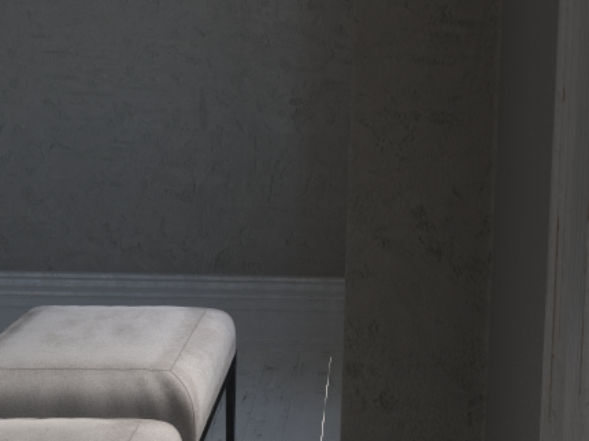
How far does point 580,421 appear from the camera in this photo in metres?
0.79

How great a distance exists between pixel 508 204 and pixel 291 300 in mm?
3305

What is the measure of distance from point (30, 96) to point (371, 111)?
3.29m

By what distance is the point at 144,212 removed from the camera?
476 centimetres

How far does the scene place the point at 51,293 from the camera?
4793 mm

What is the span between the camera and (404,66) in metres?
1.61

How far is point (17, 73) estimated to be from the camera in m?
4.71

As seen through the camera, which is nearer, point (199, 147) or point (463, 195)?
point (463, 195)

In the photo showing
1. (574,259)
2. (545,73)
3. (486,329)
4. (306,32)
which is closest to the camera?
(574,259)

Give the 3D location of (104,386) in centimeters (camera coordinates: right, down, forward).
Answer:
(-40, 36, 278)

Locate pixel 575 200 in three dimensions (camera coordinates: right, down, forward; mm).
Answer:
(199, -13, 846)

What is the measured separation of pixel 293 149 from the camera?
4.70 meters

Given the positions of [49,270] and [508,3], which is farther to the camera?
[49,270]

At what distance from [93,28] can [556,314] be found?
3.96 m

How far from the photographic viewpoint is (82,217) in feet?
15.7

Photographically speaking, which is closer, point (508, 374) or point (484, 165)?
point (508, 374)

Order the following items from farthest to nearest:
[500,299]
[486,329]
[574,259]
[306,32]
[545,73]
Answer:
[306,32] > [486,329] > [500,299] > [545,73] > [574,259]

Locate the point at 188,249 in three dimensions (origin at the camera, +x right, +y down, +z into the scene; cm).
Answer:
(-39, 11, 478)

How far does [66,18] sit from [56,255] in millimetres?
890

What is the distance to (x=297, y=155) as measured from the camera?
4696 millimetres

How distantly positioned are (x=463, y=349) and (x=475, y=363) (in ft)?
0.09

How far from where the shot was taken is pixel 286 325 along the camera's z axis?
478cm

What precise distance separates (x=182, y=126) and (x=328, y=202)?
0.61 metres
